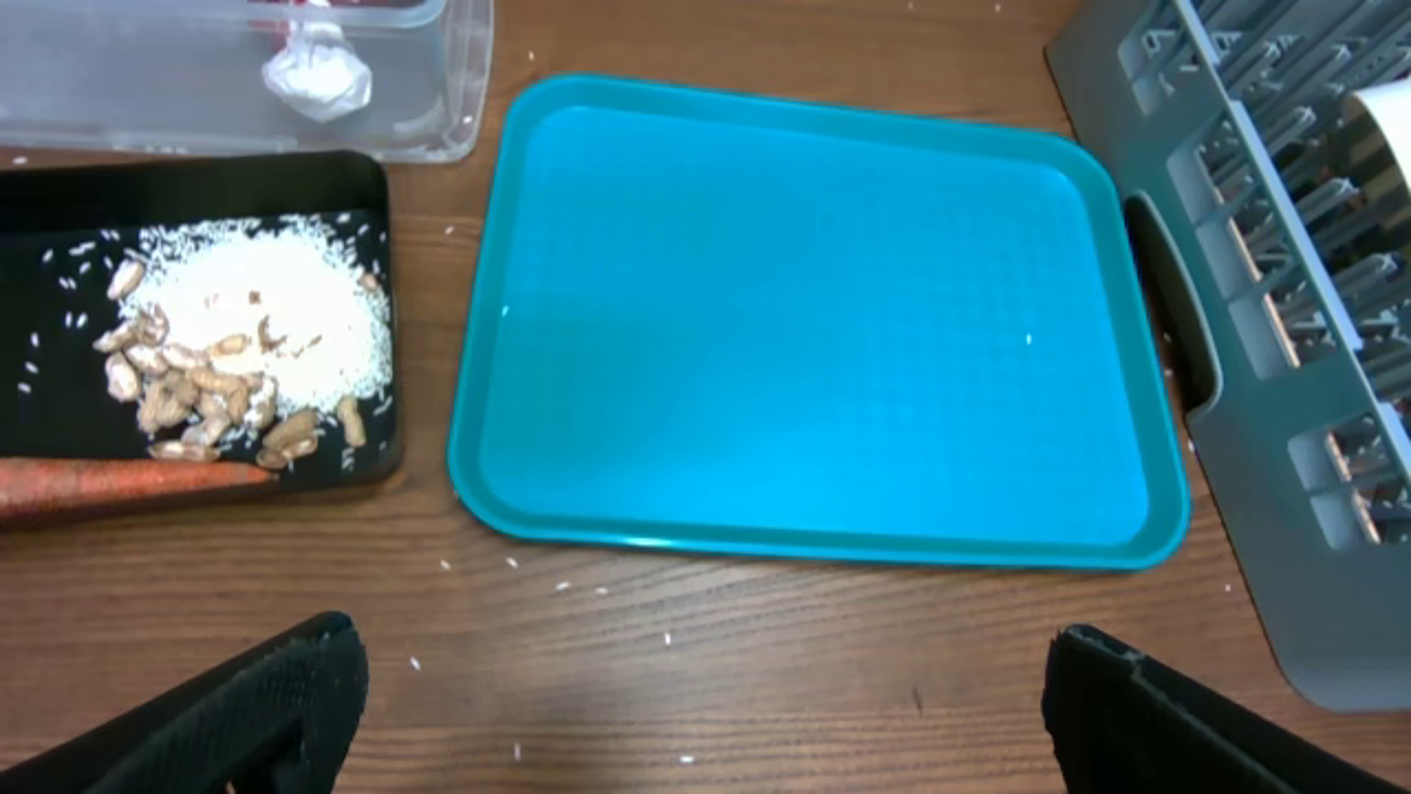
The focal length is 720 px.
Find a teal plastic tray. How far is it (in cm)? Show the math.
Location: (810, 362)
Edge pixels: (472, 302), (1151, 349)
Apparent size = √((1151 − 472)² + (349 − 302)²) = 681 px
Physical size ≈ 41.0 cm
Depth = focal length × physical size ÷ apparent size = 720 × 41.0 ÷ 681 = 43.3 cm
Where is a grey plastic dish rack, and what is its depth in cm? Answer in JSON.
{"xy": [1207, 84], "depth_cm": 42.3}
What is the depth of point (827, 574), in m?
0.378
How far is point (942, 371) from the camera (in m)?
0.430
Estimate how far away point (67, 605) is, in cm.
32.5
